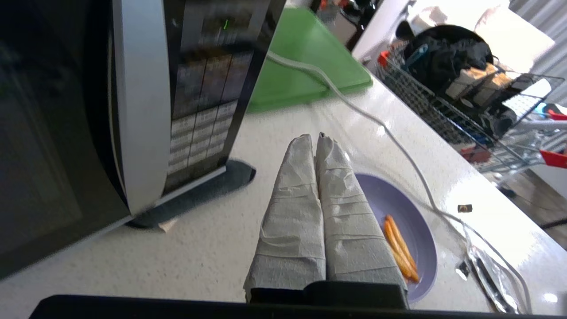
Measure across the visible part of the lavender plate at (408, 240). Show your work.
Real span ≈ 16.8 cm
Opposite edges: (383, 180), (429, 290)
Span in the image = √((429 - 383)² + (290 - 180)²) = 119 px
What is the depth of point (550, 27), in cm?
304.6
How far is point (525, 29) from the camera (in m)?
2.798
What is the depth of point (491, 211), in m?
0.578
